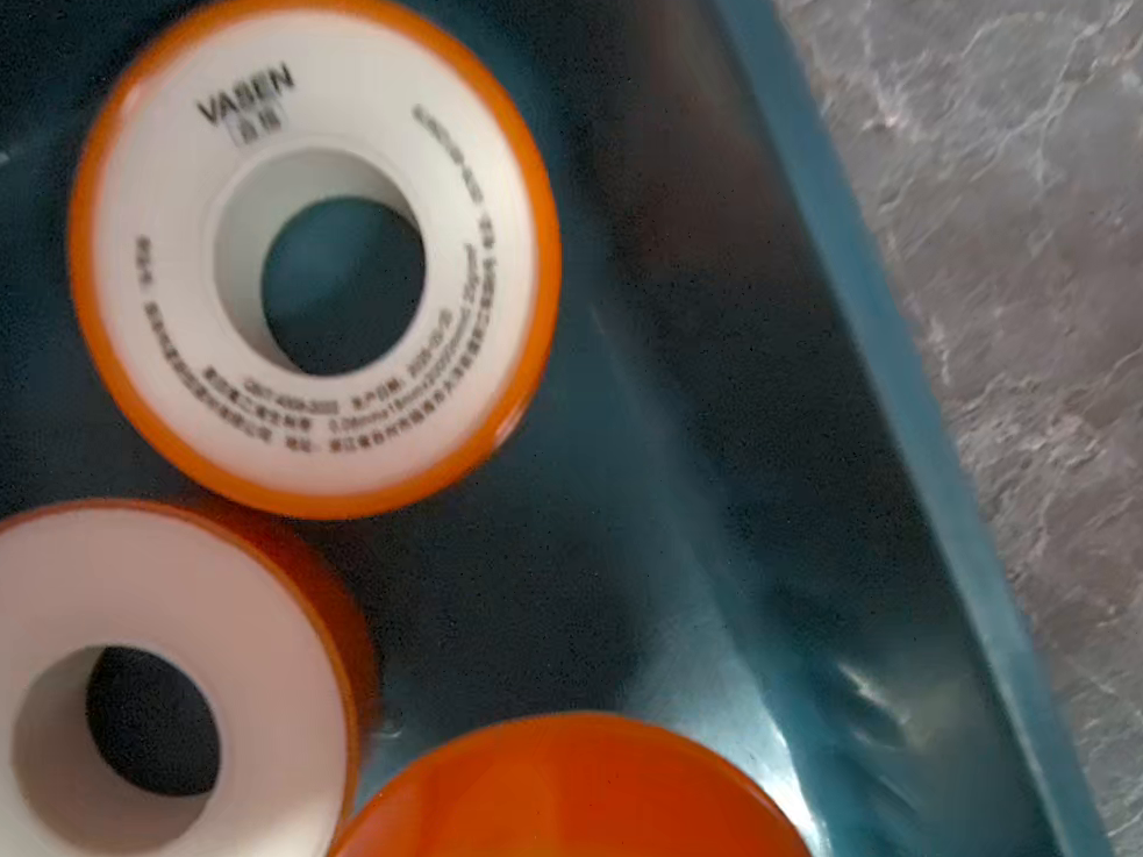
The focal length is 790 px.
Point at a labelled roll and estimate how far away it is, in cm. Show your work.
Position in the image: (301, 98)
Endpoints: (70, 251), (559, 251)
Size in pixels = 559 - 70 = 489 px
Real size ~ 6.9 cm
Distance from the camera = focal length * real size / size in pixels = 790 * 6.9 / 489 = 11.1 cm
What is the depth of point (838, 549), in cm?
10.7
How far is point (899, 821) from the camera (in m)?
0.132
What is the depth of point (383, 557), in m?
0.141
